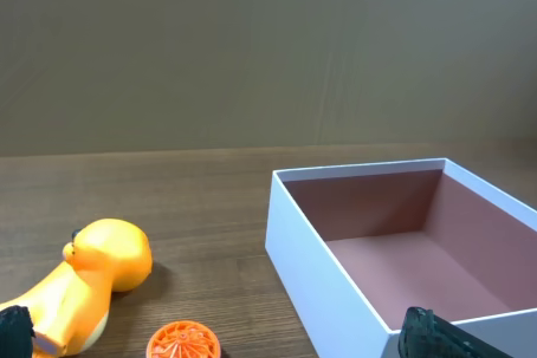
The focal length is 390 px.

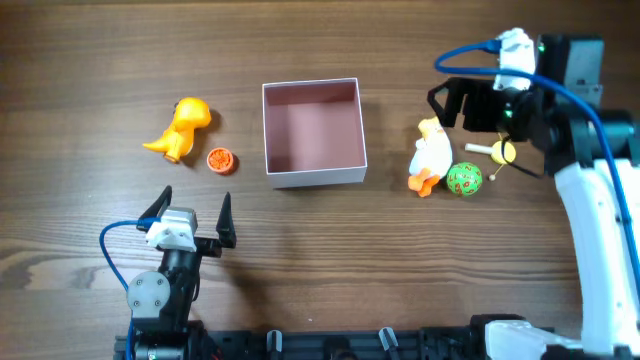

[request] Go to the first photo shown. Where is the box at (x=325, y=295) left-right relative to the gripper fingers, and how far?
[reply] right by 7.5 cm
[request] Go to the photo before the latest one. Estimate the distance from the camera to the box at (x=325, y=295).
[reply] 26.6 cm
